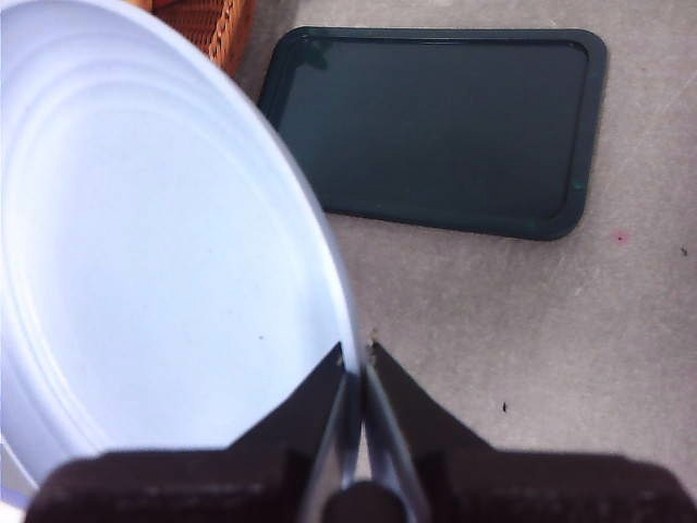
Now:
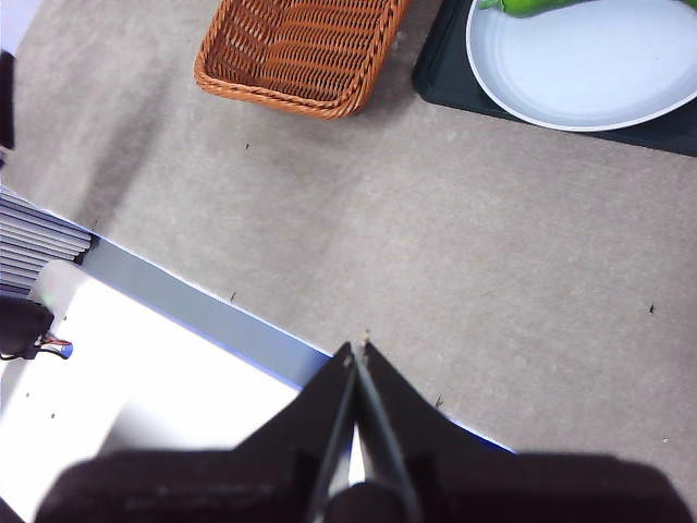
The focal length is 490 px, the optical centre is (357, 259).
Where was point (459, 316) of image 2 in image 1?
hidden
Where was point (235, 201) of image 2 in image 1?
hidden
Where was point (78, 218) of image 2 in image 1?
out of view
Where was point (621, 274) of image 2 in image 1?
[469, 370]
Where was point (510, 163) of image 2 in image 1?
[347, 261]
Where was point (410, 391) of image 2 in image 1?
on the gripper
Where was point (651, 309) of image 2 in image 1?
[504, 407]
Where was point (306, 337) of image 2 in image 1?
hidden
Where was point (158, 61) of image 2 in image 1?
out of view
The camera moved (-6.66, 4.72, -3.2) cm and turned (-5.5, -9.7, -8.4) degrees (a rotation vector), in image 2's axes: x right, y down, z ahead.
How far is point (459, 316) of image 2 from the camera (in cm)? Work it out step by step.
In image 1: hidden, so can't triangulate
Depth: about 38.4 cm
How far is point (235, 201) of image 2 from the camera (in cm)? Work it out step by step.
In image 1: hidden, so can't triangulate
Depth: about 50.0 cm
